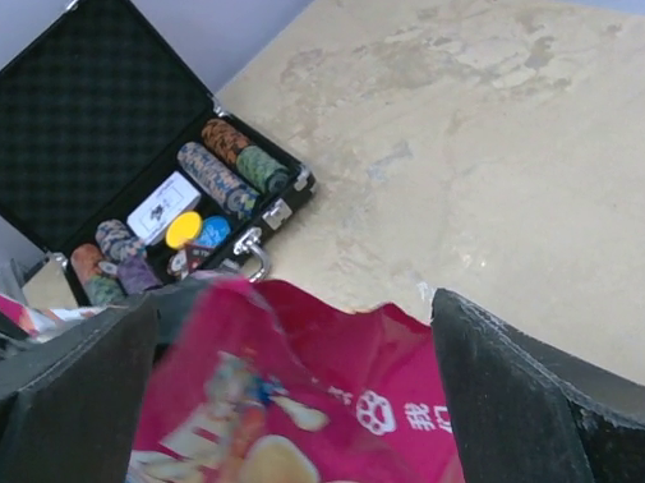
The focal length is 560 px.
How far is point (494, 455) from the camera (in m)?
0.10
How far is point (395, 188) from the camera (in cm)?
57.0
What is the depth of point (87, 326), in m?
0.11
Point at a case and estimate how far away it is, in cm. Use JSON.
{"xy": [60, 143], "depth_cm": 69.5}
